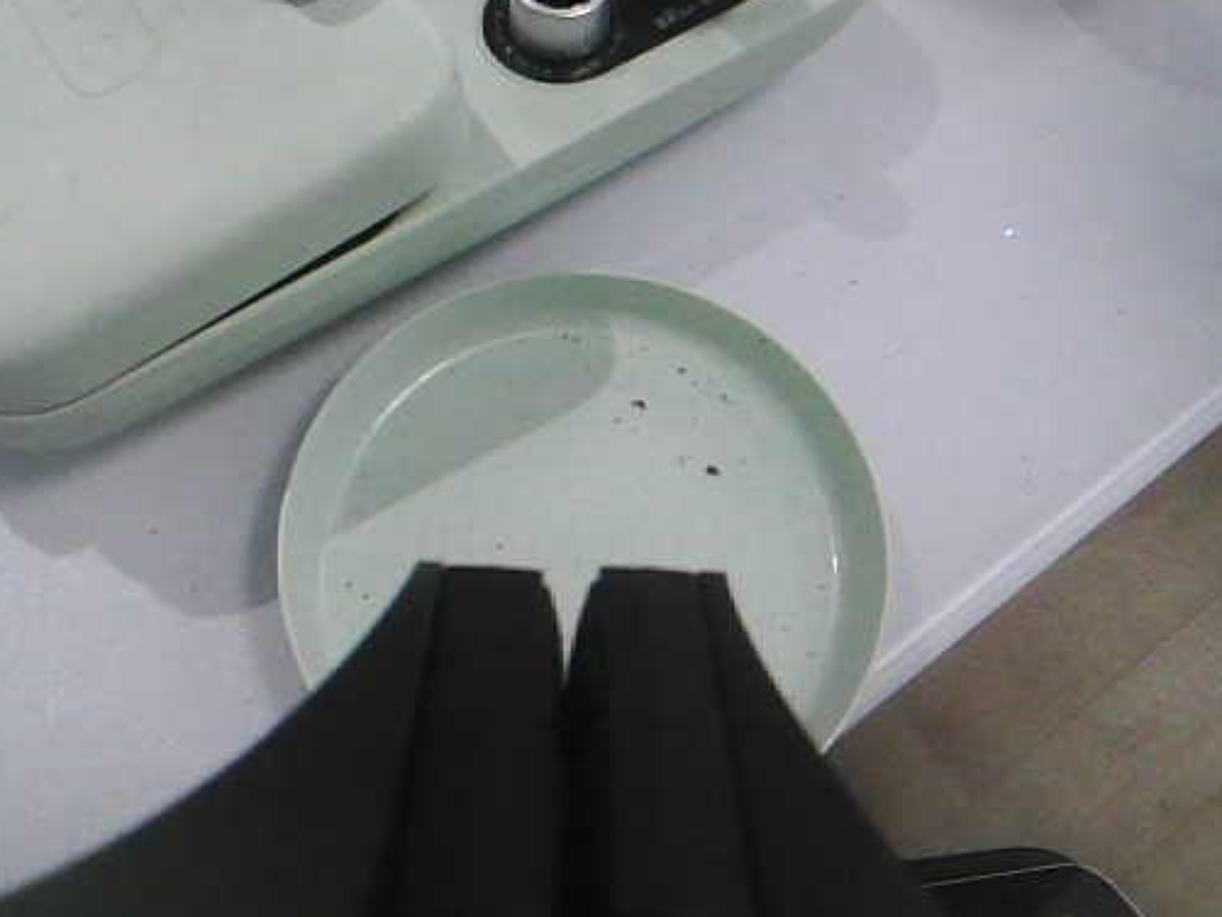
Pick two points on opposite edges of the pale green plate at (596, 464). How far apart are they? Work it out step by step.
Actual size ≈ 18.4 cm
Edges: (294, 463), (883, 530)
Apparent size = √((883 - 294)² + (530 - 463)²) = 593 px
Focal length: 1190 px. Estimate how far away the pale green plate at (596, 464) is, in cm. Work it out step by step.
Distance = focal length · actual size / apparent size = 1190 · 18.4 / 593 = 36.9 cm
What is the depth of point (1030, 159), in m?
0.461
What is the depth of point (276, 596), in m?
0.370
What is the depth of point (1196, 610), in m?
1.204
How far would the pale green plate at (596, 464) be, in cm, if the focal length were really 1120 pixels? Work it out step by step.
Distance = focal length · actual size / apparent size = 1120 · 18.4 / 593 = 34.8 cm
